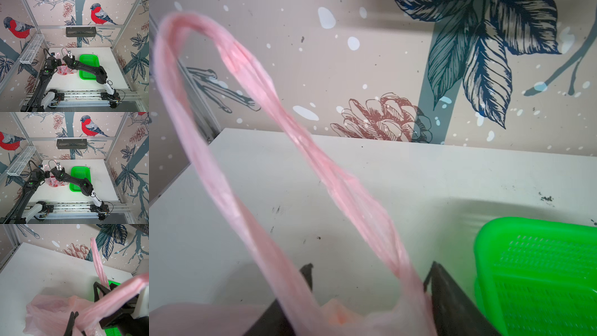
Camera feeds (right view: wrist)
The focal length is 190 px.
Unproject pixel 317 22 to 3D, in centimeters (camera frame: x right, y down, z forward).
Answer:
(-10.5, -25.8, 35.4)

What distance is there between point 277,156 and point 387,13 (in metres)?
0.361

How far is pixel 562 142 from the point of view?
48.8 centimetres

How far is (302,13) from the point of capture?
34.4 cm

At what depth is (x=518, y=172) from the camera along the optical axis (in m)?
0.440

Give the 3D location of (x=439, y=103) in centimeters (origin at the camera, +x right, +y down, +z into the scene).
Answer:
(15.7, -14.3, 44.5)

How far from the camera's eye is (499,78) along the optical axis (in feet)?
1.310

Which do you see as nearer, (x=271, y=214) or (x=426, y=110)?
(x=271, y=214)

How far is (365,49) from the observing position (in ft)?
1.246

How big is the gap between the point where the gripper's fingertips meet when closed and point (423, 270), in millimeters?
241

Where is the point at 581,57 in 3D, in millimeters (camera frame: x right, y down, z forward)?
(405, -201, 362)

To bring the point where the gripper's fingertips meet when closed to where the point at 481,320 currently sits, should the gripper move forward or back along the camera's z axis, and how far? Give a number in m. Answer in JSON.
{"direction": "back", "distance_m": 0.033}

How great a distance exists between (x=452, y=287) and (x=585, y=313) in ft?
1.170

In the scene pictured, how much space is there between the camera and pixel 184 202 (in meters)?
0.357

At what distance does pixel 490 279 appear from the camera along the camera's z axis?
7.96 inches

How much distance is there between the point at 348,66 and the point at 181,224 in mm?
416

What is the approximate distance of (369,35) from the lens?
36.3 cm

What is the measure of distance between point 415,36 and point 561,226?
36.4 centimetres

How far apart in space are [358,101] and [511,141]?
1.336ft

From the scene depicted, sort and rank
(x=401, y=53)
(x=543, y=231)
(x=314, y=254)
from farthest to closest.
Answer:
(x=401, y=53) > (x=314, y=254) > (x=543, y=231)

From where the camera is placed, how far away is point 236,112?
491 millimetres

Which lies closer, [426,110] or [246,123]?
[426,110]

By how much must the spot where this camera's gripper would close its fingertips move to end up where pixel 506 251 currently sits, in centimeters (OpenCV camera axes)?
(18.9, 6.0, 17.2)

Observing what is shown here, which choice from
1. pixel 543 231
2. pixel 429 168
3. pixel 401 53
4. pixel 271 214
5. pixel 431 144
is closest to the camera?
pixel 543 231

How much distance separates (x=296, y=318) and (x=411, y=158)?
1.342 feet

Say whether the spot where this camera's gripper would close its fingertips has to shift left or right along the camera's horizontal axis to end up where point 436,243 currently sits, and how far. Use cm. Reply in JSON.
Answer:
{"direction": "right", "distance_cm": 11.1}

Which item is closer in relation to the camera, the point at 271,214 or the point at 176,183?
the point at 271,214
